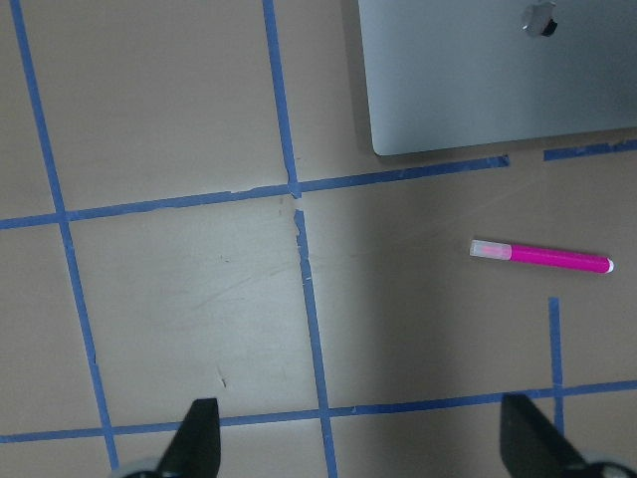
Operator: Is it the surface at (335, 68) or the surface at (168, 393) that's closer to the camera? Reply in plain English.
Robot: The surface at (335, 68), I think.
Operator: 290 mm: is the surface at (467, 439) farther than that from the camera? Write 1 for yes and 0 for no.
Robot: 1
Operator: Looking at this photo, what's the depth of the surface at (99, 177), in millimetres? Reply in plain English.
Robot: It's 462 mm away.
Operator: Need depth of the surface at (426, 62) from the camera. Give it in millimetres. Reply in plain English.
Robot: It's roughly 418 mm from the lens.
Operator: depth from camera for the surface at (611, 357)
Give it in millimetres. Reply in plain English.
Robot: About 463 mm from the camera.
